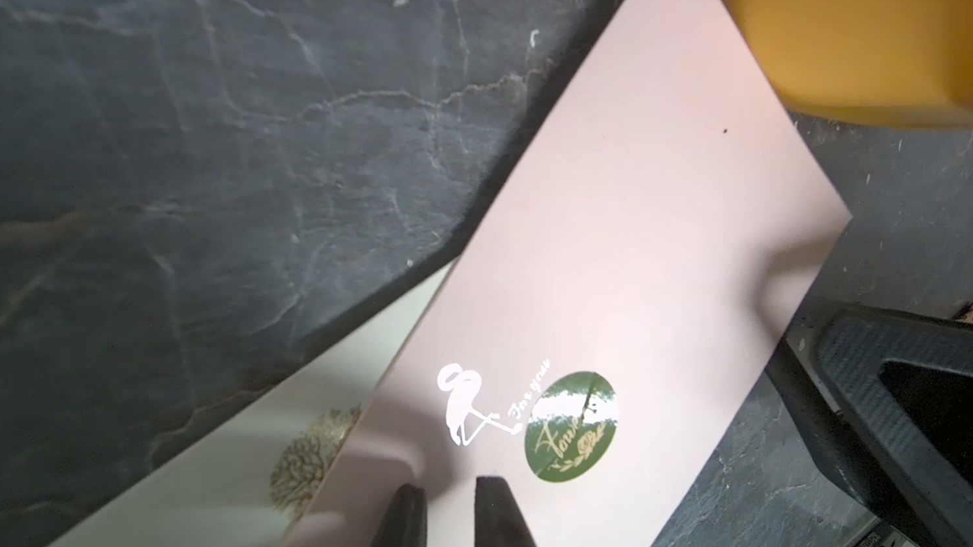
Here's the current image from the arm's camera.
Q: How far must I translate sideways so my jaws align with the pink envelope at pixel (626, 267) (cm)?
A: right 4.6
Q: How much should the hand move up or down, in its own frame, to line up with the pink envelope at pixel (626, 267) (cm)?
A: up 3.5
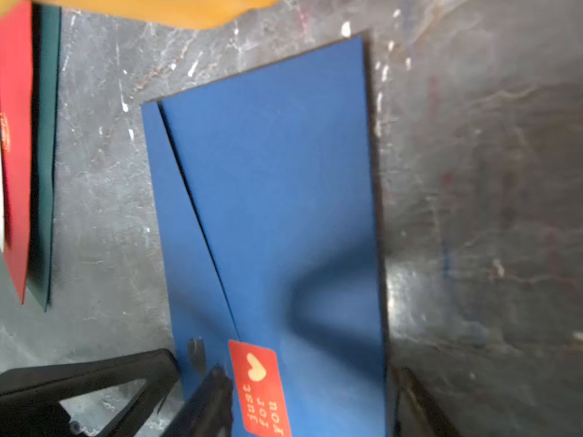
Q: How far must I translate sideways so my jaws align with the red seal at pixel (262, 396) (cm)?
A: left 2.1
Q: How much should the hand move up or down, in its own frame, to line up with the red seal at pixel (262, 396) (cm)?
A: down 3.6
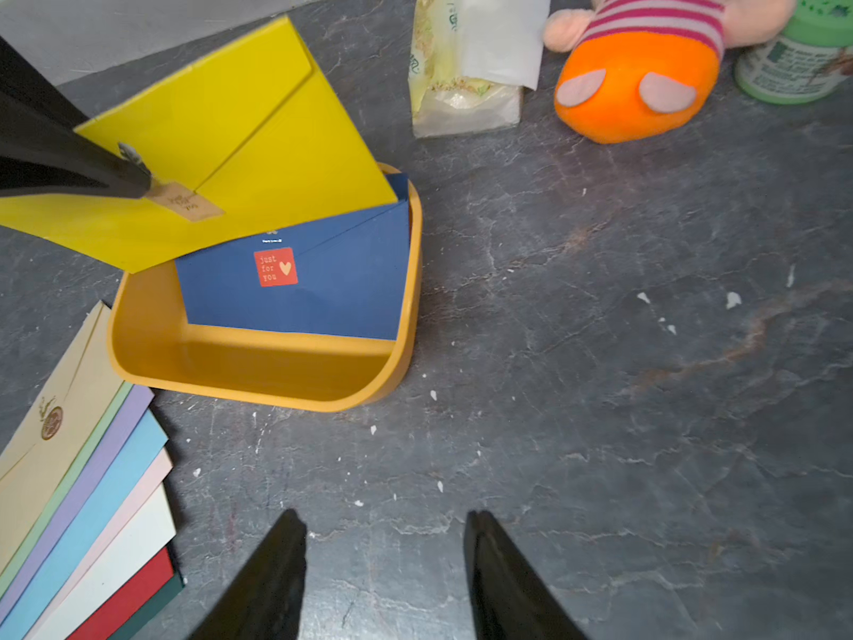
Q: How far must I translate sideways so my jaws align with the yellow envelope at pixel (230, 144) (cm)?
A: left 7.2
Q: How much should the hand move up or down, in its own frame, to line up with the yellow envelope at pixel (230, 144) (cm)?
A: up 8.2
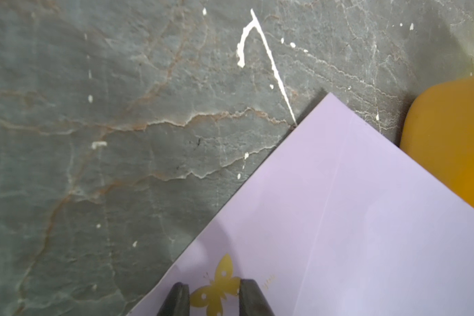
Q: How far must I translate sideways so my jaws align with the flat lilac paper envelope at pixel (367, 238) (cm)?
A: right 9.1
